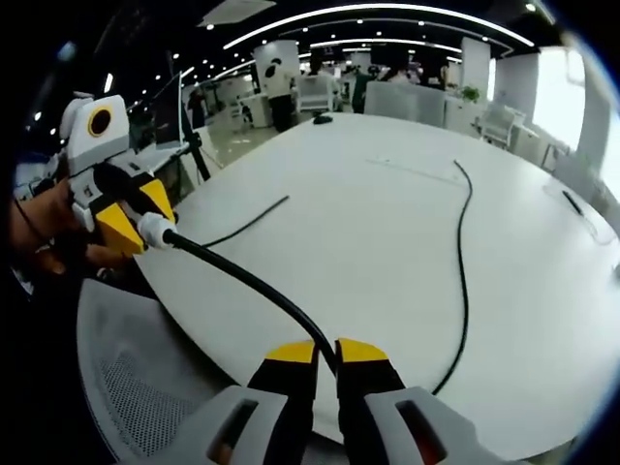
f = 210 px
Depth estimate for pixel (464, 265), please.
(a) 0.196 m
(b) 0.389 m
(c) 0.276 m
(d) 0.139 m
(c)
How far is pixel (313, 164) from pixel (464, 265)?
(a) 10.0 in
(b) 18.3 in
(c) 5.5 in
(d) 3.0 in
(b)
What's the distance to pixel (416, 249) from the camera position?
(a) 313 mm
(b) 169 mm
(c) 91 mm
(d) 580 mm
(a)
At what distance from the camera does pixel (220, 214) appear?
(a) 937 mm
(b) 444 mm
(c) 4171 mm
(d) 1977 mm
(b)
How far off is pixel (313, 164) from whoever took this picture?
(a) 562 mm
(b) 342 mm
(a)
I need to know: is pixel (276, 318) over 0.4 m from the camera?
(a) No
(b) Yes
(a)
